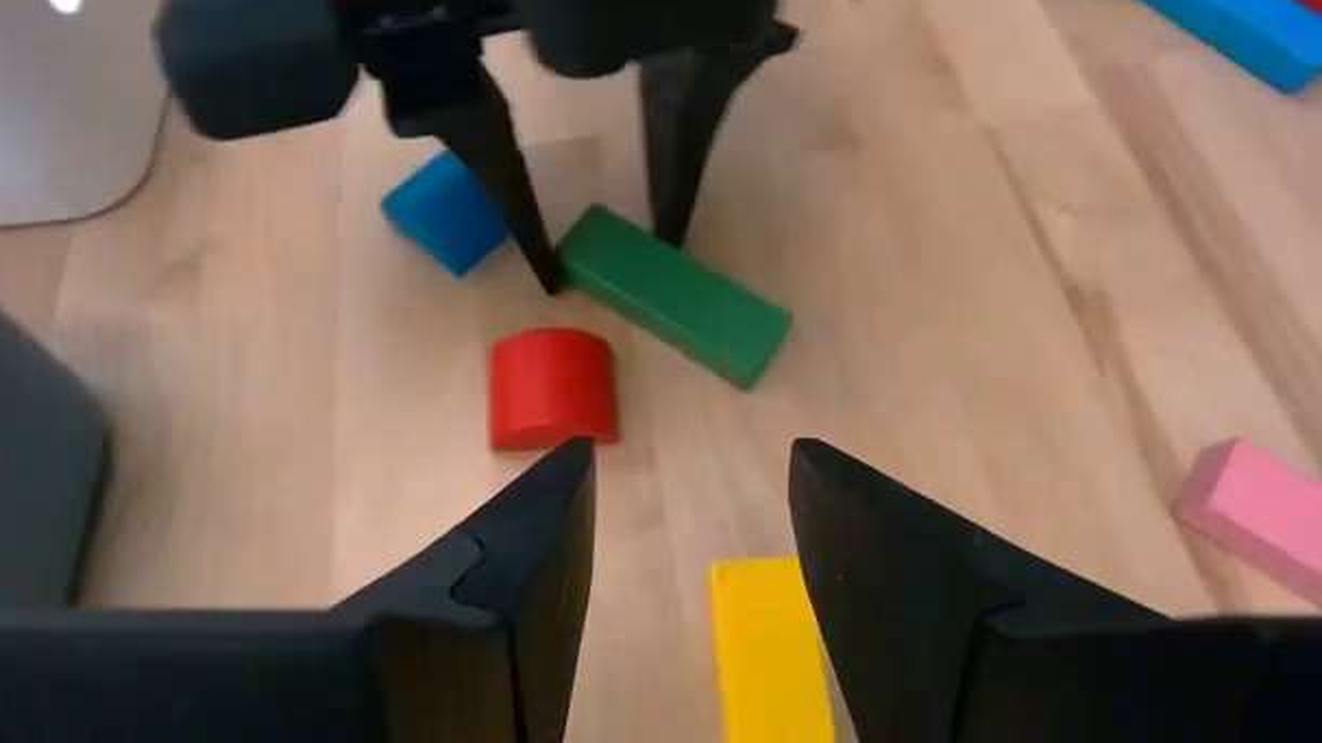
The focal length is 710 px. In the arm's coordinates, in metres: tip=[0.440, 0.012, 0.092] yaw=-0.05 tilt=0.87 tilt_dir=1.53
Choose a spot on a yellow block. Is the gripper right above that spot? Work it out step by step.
Yellow block: at (778, 711)
Going straight down, the gripper lands at: (676, 598)
Gap right in the image ~ 0.022 m
Gap up in the image ~ -0.028 m
Image right, in the arm's axes = (cos(yaw), sin(yaw)) = (cos(-0.05), sin(-0.05)) = (0.999, -0.050)
Image up, in the arm's axes = (-sin(yaw), cos(yaw)) = (0.050, 0.999)
Move = gap right * image right + gap up * image up = 0.022 * (0.999, -0.050) + (-0.028) * (0.050, 0.999) = (0.021, -0.029) m
Goal = tip + move = (0.440, 0.012) + (0.021, -0.029) = (0.461, -0.017) m
Distance to move = sqrt(0.021**2 + (-0.029)**2) = 0.036 m
Lined up (within 0.02 m)? 0.036 >= 0.02, so no
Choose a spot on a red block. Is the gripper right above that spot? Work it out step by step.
Red block: at (549, 362)
Going straight down, the gripper lands at: (676, 598)
Gap right in the image ~ -0.034 m
Gap up in the image ~ 0.060 m
Image right, in the arm's axes = (cos(yaw), sin(yaw)) = (cos(-0.05), sin(-0.05)) = (0.999, -0.050)
Image up, in the arm's axes = (-sin(yaw), cos(yaw)) = (0.050, 0.999)
Move = gap right * image right + gap up * image up = -0.034 * (0.999, -0.050) + 0.060 * (0.050, 0.999) = (-0.031, 0.062) m
Goal = tip + move = (0.440, 0.012) + (-0.031, 0.062) = (0.409, 0.074) m
Distance to move = sqrt((-0.031)**2 + 0.062**2) = 0.069 m
Lined up (within 0.02 m)? 0.069 >= 0.02, so no
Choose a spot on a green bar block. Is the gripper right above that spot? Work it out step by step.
Green bar block: at (641, 275)
Going straight down, the gripper lands at: (676, 598)
Gap right in the image ~ -0.009 m
Gap up in the image ~ 0.092 m
Image right, in the arm's axes = (cos(yaw), sin(yaw)) = (cos(-0.05), sin(-0.05)) = (0.999, -0.050)
Image up, in the arm's axes = (-sin(yaw), cos(yaw)) = (0.050, 0.999)
Move = gap right * image right + gap up * image up = -0.009 * (0.999, -0.050) + 0.092 * (0.050, 0.999) = (-0.004, 0.092) m
Goal = tip + move = (0.440, 0.012) + (-0.004, 0.092) = (0.436, 0.104) m
Distance to move = sqrt((-0.004)**2 + 0.092**2) = 0.092 m
Lined up (within 0.02 m)? 0.092 >= 0.02, so no
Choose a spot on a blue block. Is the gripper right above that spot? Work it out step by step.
Blue block: at (438, 208)
Going straight down, the gripper lands at: (676, 598)
Gap right in the image ~ -0.072 m
Gap up in the image ~ 0.115 m
Image right, in the arm's axes = (cos(yaw), sin(yaw)) = (cos(-0.05), sin(-0.05)) = (0.999, -0.050)
Image up, in the arm's axes = (-sin(yaw), cos(yaw)) = (0.050, 0.999)
Move = gap right * image right + gap up * image up = -0.072 * (0.999, -0.050) + 0.115 * (0.050, 0.999) = (-0.066, 0.118) m
Goal = tip + move = (0.440, 0.012) + (-0.066, 0.118) = (0.374, 0.130) m
Distance to move = sqrt((-0.066)**2 + 0.118**2) = 0.135 m
Lined up (within 0.02 m)? 0.135 >= 0.02, so no
